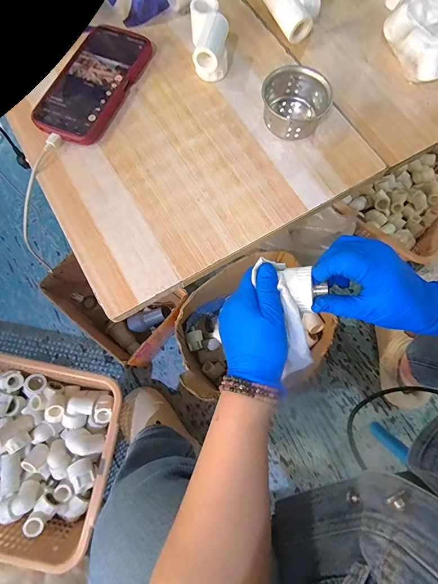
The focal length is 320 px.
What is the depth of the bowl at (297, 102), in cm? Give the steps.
Opposite edges: (296, 64), (296, 140)
Real size across the view: about 8.6 cm
Apparent size = 140 - 64 = 76 px
Depth = focal length * real size / apparent size = 320 * 8.6 / 76 = 36.2 cm
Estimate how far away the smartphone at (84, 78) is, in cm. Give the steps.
Opposite edges: (128, 30), (60, 136)
Real size across the view: about 15.3 cm
Apparent size = sqrt((128 - 60)^2 + (136 - 30)^2) = 126 px
Depth = focal length * real size / apparent size = 320 * 15.3 / 126 = 38.9 cm
